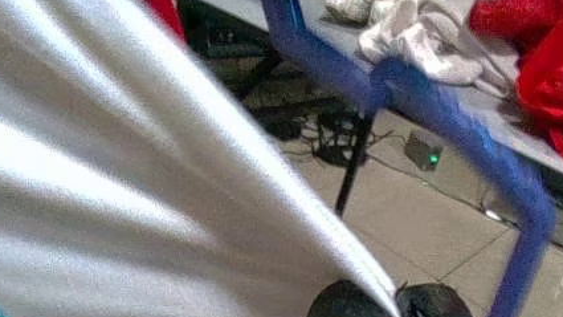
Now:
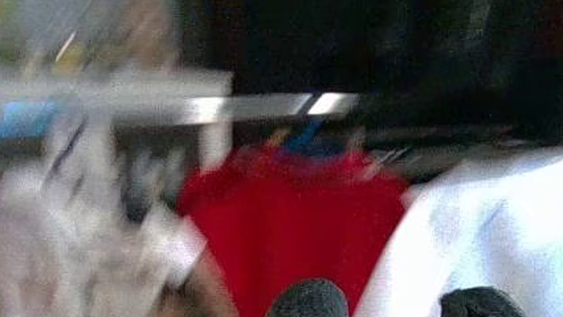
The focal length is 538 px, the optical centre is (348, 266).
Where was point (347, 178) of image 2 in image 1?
out of view
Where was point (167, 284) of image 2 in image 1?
out of view
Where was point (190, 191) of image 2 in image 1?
out of view
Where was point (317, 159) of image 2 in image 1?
out of view
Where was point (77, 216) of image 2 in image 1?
out of view
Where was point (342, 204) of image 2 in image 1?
out of view
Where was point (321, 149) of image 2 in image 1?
out of view
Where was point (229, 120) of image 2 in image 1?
out of view
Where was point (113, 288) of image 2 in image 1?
out of view
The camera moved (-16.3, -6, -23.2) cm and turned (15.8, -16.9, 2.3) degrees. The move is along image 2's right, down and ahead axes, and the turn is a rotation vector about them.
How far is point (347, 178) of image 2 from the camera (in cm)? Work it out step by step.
Same point in image 1: out of view, so can't triangulate
Depth ≈ 88.2 cm
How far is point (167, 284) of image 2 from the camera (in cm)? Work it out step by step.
Same point in image 1: out of view, so can't triangulate
Depth ≈ 64.9 cm
